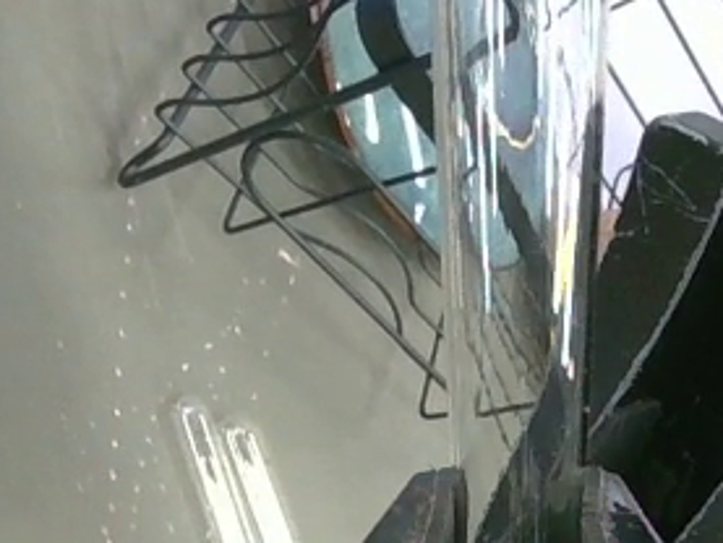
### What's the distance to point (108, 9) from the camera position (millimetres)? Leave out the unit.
440

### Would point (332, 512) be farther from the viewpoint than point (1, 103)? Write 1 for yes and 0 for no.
1

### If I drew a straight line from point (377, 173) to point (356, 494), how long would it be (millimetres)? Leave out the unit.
151

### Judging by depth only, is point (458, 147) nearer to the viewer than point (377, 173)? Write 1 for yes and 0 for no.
1

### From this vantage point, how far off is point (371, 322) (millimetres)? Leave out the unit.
514

